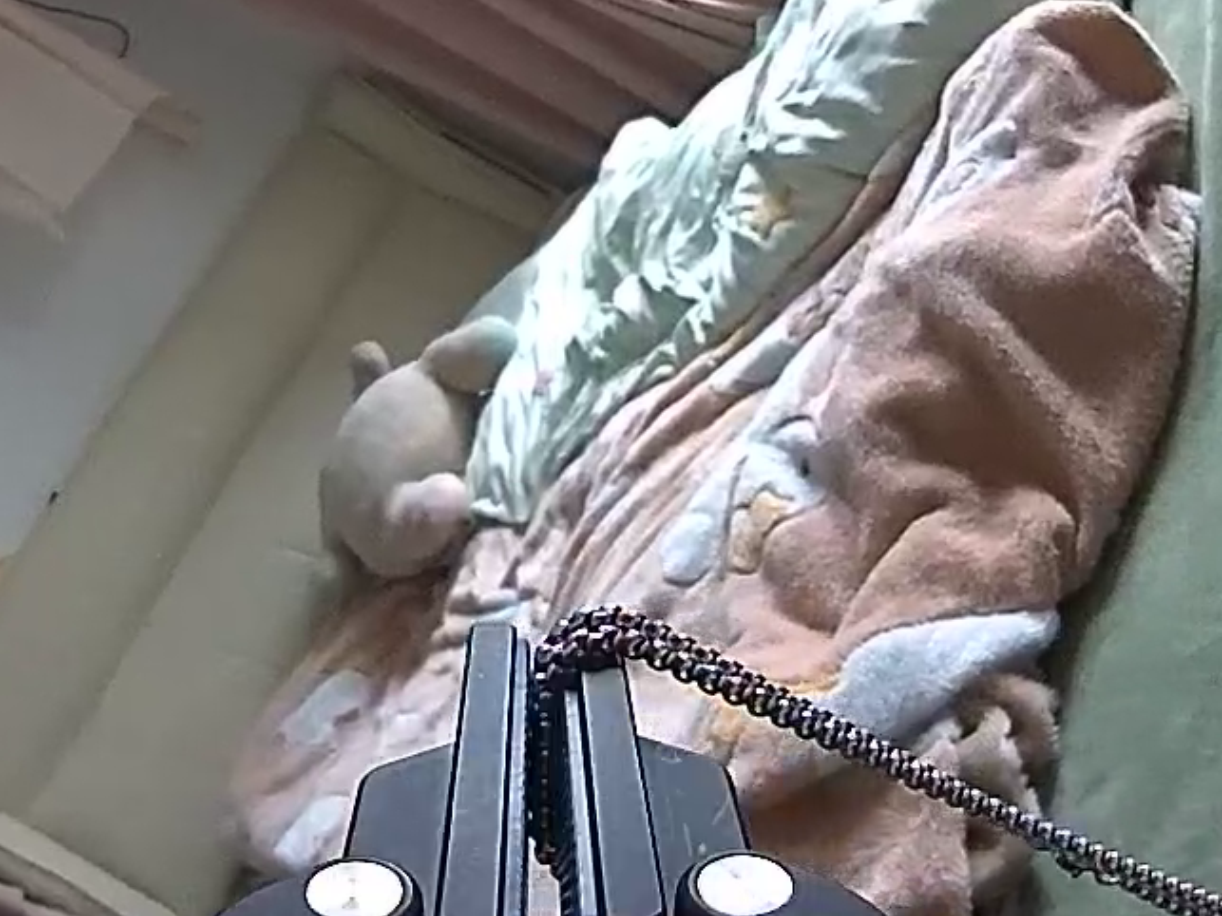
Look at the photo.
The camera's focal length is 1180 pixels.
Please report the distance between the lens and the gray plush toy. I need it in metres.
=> ~1.623m
